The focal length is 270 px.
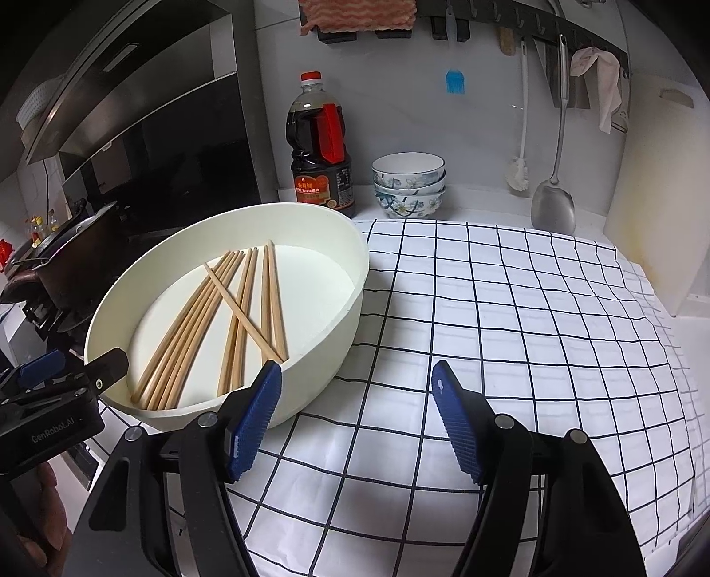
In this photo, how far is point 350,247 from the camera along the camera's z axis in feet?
0.848

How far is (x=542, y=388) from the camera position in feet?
0.618

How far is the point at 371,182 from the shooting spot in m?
0.484

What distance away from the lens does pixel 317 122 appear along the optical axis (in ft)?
1.121

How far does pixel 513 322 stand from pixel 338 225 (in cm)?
20.7

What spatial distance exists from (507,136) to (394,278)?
0.355 meters

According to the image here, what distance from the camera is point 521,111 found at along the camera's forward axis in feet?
1.063

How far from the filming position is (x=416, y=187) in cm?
36.2

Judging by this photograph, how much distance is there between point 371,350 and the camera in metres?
0.238

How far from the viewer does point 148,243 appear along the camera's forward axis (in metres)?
0.520

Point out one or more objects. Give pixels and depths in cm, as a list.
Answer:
- steel spatula (554, 195): 33.9 cm

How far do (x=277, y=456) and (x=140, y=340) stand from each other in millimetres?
204

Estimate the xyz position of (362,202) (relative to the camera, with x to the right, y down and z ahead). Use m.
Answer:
(0.012, -0.190, 0.492)

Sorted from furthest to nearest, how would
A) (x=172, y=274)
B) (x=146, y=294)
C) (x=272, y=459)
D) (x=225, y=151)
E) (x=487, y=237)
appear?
(x=225, y=151)
(x=487, y=237)
(x=172, y=274)
(x=146, y=294)
(x=272, y=459)

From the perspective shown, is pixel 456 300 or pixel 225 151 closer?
pixel 456 300

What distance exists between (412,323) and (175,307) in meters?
0.266

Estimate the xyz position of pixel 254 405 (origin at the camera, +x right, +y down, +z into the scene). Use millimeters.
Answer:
(-35, 35, 84)

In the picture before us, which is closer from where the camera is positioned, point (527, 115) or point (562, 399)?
point (562, 399)
